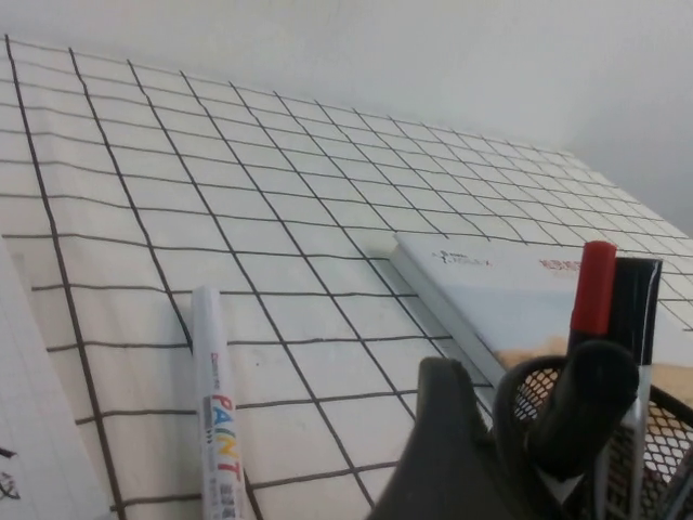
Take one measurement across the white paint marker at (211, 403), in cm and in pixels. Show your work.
True size ≈ 1.4 cm
Edge pixels: (198, 404), (234, 402)
Size in the image = √((234 - 198)² + (404 - 402)²) = 36 px
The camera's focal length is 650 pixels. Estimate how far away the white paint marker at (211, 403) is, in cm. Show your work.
Distance = focal length × true size / size in the image = 650 × 1.4 / 36 = 25.3 cm
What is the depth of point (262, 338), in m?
0.321
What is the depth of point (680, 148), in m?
0.990
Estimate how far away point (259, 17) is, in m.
0.612
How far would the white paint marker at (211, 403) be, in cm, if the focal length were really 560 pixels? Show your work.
Distance = focal length × true size / size in the image = 560 × 1.4 / 36 = 21.8 cm
